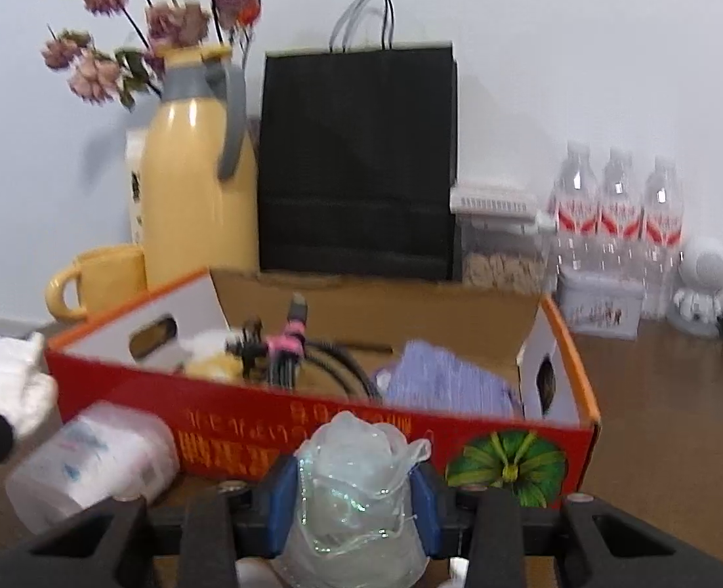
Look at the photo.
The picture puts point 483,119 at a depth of 64 cm.
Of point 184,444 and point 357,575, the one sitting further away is point 184,444.
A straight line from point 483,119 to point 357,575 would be 64 cm long.
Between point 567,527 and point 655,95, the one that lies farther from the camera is point 655,95.
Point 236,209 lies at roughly 52 cm from the camera.
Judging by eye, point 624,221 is 57 cm from the camera.
